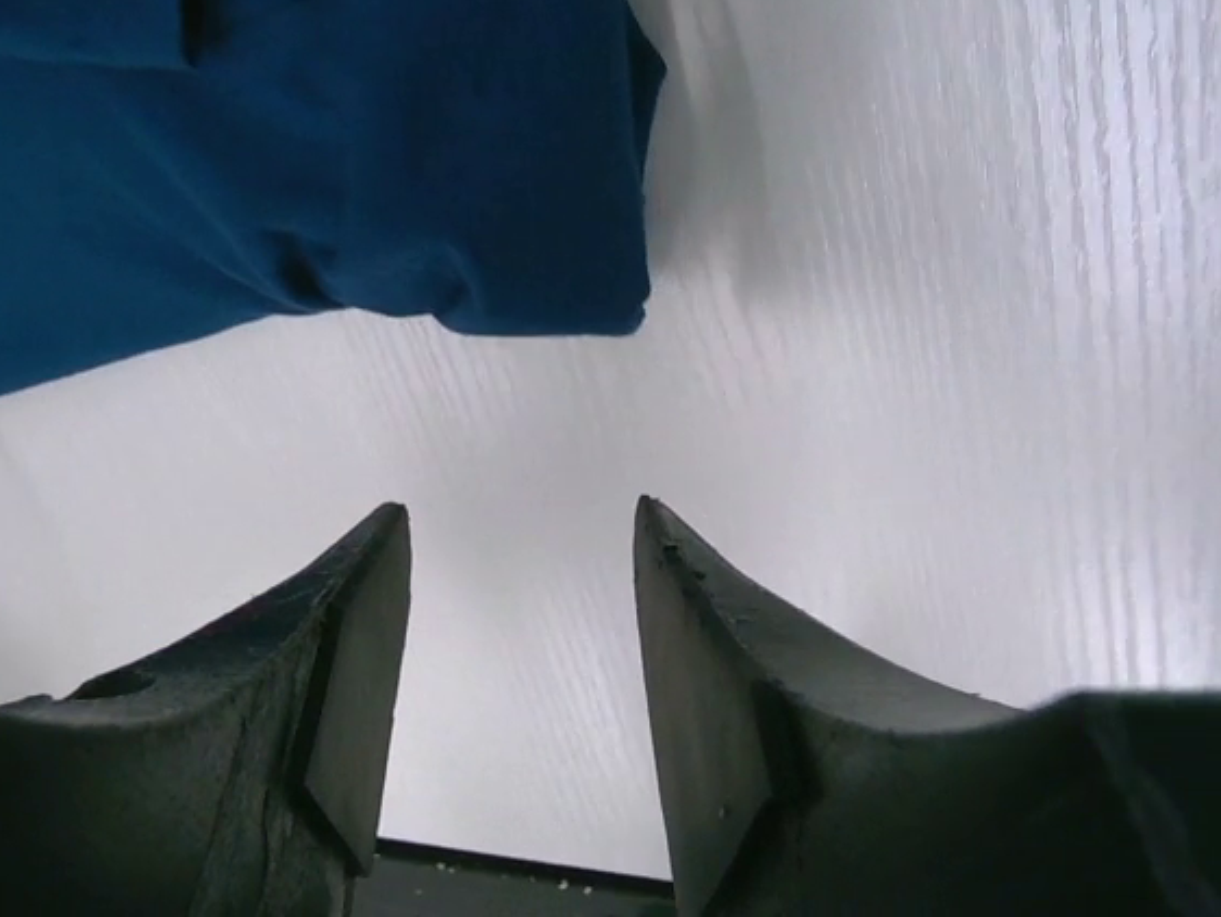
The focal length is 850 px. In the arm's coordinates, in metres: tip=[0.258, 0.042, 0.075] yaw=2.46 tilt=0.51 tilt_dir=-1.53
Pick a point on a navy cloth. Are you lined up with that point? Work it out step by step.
Navy cloth: pixel (166, 107)
Going straight down, the gripper lands at: (621, 368)
Error right in the image: about -0.106 m
Error up in the image: about 0.056 m
Image right, in the arm's axes = (cos(yaw), sin(yaw)) = (cos(2.46), sin(2.46)) = (-0.777, 0.630)
Image up, in the arm's axes = (-sin(yaw), cos(yaw)) = (-0.630, -0.777)
Move = error right * image right + error up * image up = -0.106 * (-0.777, 0.630) + 0.056 * (-0.630, -0.777) = (0.047, -0.110) m
Goal = tip + move = (0.258, 0.042) + (0.047, -0.110) = (0.305, -0.068) m
Distance to move = sqrt(0.047^2 + (-0.110)^2) = 0.120 m
Lined up (within 0.02 m)? 0.120 >= 0.02, so no
